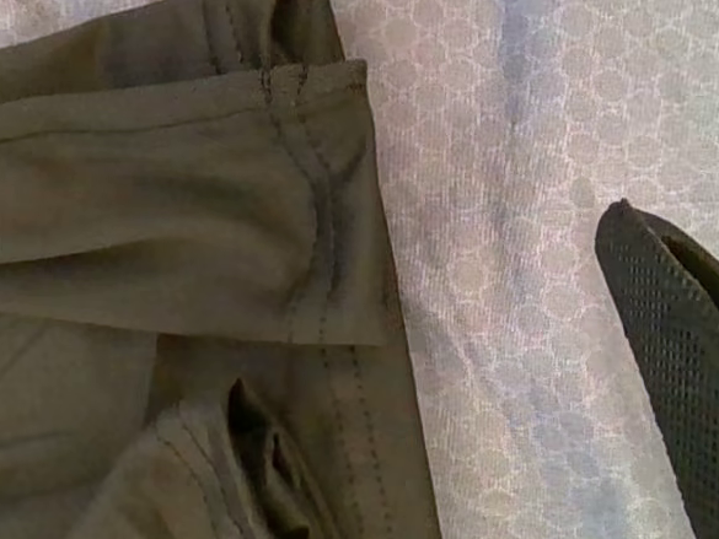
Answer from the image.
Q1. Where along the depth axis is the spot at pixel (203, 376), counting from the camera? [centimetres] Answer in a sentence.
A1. From the viewpoint of this photo, the spot at pixel (203, 376) is 18.5 cm away.

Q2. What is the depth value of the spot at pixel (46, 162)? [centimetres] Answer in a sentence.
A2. Relative to the camera, the spot at pixel (46, 162) sits at a depth of 17.9 cm.

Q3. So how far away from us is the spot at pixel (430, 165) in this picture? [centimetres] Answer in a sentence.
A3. The z-distance from the camera to the spot at pixel (430, 165) is 18.1 cm.

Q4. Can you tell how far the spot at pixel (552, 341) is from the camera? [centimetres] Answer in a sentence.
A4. The spot at pixel (552, 341) is at a depth of 17.9 cm.

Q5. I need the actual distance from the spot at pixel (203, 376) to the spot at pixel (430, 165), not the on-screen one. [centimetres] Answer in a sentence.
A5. As the crow flies, the spot at pixel (203, 376) to the spot at pixel (430, 165) is 7.2 cm.

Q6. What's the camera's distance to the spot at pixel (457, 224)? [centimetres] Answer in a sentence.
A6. The image puts the spot at pixel (457, 224) at a depth of 18.1 cm.

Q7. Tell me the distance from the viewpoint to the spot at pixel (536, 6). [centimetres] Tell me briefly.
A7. The depth of the spot at pixel (536, 6) is 17.8 cm.

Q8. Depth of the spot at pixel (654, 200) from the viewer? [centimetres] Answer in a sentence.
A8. The z-distance from the camera to the spot at pixel (654, 200) is 17.9 cm.

